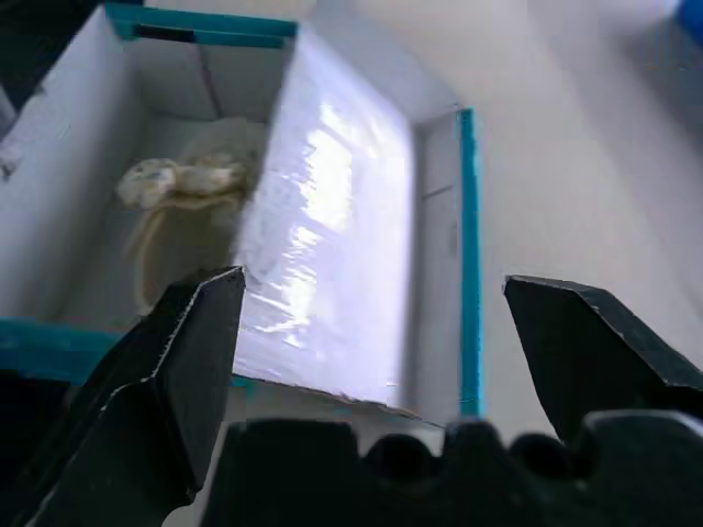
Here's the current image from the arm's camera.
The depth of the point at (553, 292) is 80 millimeters.
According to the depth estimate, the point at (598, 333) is 68 millimeters from the camera.
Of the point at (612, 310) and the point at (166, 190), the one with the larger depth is the point at (166, 190).
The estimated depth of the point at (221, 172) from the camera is 216 millimeters.
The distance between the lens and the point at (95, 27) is 227 millimeters.
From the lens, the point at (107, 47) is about 238 millimeters away.
